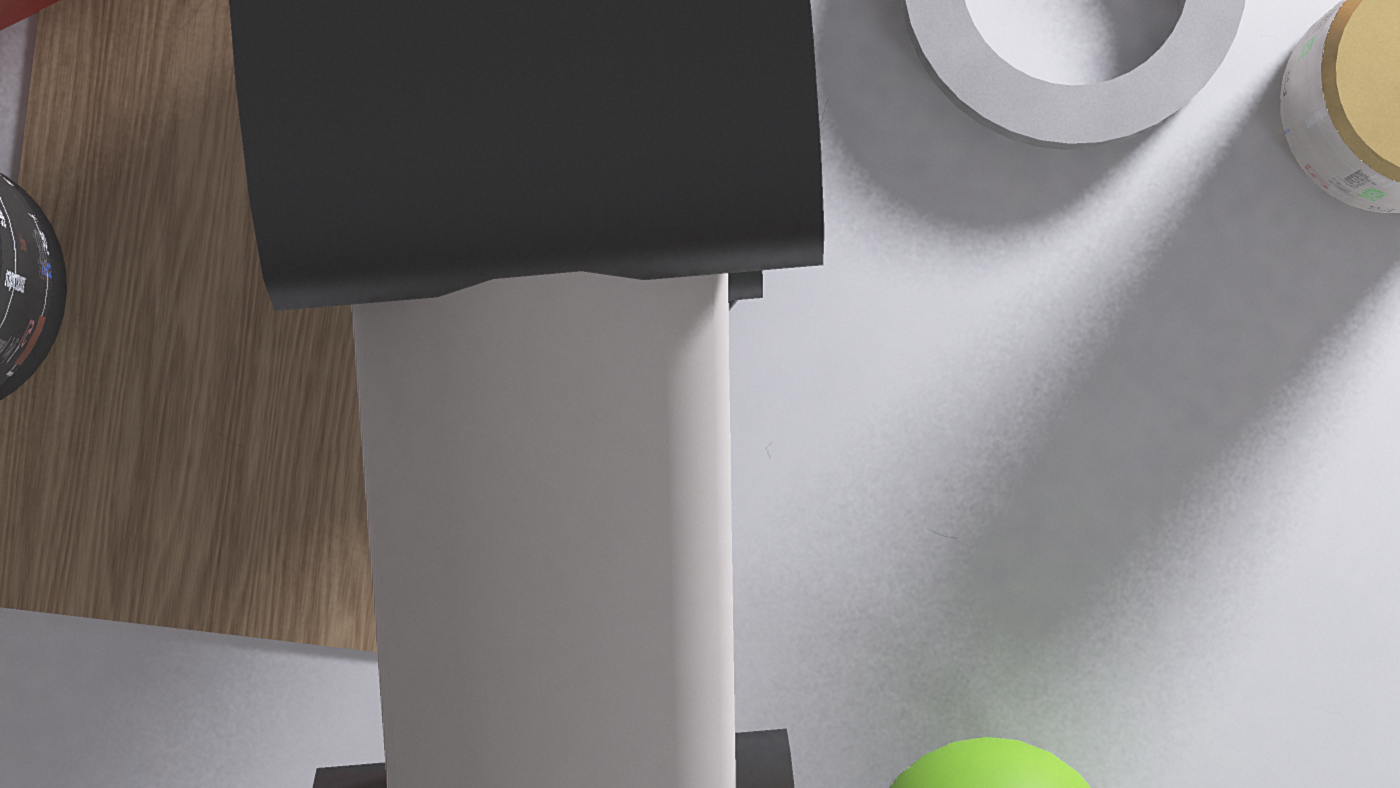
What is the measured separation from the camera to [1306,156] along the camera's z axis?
1.574 meters

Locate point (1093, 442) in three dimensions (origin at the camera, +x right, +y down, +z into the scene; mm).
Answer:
(132, 16, 1597)

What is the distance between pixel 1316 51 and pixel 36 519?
45.1cm

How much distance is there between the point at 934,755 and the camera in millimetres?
1547

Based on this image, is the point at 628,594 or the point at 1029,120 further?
the point at 1029,120

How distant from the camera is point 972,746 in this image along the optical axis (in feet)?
5.063

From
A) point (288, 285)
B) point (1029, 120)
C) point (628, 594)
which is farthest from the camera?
point (1029, 120)

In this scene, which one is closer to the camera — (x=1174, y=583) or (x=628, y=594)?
(x=628, y=594)

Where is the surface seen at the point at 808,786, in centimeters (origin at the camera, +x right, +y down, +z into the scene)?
(3.6, 13.1, 159.2)

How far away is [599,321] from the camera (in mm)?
943

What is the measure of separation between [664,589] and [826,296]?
613 millimetres

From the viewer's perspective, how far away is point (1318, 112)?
151.4cm

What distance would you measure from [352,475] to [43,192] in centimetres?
14.1

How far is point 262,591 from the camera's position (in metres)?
1.592

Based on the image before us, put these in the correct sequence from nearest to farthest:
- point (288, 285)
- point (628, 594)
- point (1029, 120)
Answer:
point (288, 285)
point (628, 594)
point (1029, 120)

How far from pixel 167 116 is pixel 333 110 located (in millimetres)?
710

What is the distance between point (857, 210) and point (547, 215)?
0.692 m

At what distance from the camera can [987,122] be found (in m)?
1.585

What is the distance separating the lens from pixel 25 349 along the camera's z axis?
1540 millimetres

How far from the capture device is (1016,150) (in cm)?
160.0

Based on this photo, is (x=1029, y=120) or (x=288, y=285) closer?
(x=288, y=285)

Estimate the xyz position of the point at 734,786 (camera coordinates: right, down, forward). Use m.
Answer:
(0.008, 0.088, 1.065)

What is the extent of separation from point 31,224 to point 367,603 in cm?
17.3
